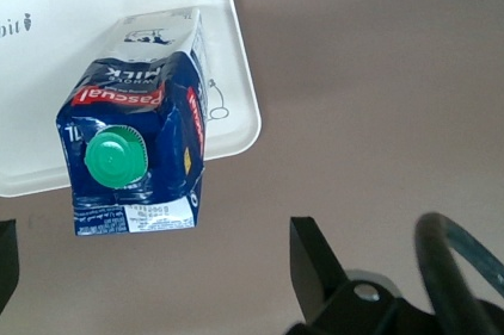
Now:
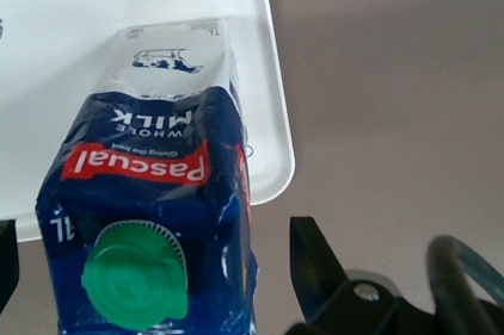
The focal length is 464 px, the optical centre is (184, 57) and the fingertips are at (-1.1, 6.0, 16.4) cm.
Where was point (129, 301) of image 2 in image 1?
[112, 171]
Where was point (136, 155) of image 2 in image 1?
[120, 92]
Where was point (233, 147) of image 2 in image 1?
[185, 87]
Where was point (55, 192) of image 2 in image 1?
[68, 112]
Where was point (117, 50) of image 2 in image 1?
[115, 32]
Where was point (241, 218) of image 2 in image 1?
[183, 125]
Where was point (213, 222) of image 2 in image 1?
[161, 122]
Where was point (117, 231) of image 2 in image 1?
[105, 132]
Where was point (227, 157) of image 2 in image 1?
[177, 91]
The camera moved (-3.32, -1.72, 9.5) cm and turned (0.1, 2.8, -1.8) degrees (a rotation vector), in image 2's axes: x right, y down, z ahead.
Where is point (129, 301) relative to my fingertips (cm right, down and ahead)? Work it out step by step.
Same point in image 1: (112, 171)
Lens distortion: small
Corrected for the turn = (112, 171) rotated by (-0.1, -2.8, 1.8) degrees = (85, 170)
Shift in y = 170 - 301 = -131 px
Pixels from centre = 170 - 57 = 113 px
Depth = (focal length · move down - pixels from centre · move ahead) / shift = (464 · (-1.72) - 113 · 9.5) / (-131) = (-798.08 - 1073.5) / (-131) = -1871.58 / (-131) = 14.3 cm
Right of the camera = (x - centre x) · depth / focal length = (129 - 184) · 14.3 / 464 = -1.7 cm
Down from the camera = (y - centre y) · depth / focal length = (301 - 57) · 14.3 / 464 = 7.5 cm
Offset = (right, down, depth) - fingertips = (-1.7, 7.5, 14.3) - (-1.1, 6.0, 16.4) = (-0.6, 1.5, -2.1) cm
Would closing now pinch that exact spot? maybe
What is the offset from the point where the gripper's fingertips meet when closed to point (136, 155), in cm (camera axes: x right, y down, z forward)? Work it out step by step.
Same point in image 1: (120, 92)
Lens distortion: small
Corrected for the turn = (120, 92) rotated by (-0.1, -2.8, 1.8) degrees = (96, 91)
Shift in y = 91 - 155 = -64 px
Pixels from centre = 91 - 57 = 34 px
Depth = (focal length · move down - pixels from centre · move ahead) / shift = (464 · (-1.72) - 34 · 9.5) / (-64) = (-798.08 - 323) / (-64) = -1121.08 / (-64) = 17.5 cm
Right of the camera = (x - centre x) · depth / focal length = (136 - 184) · 17.5 / 464 = -1.8 cm
Down from the camera = (y - centre y) · depth / focal length = (155 - 57) · 17.5 / 464 = 3.7 cm
Offset = (right, down, depth) - fingertips = (-1.8, 3.7, 17.5) - (-1.1, 6.0, 16.4) = (-0.7, -2.3, 1.1) cm
Would closing now pinch that exact spot? no
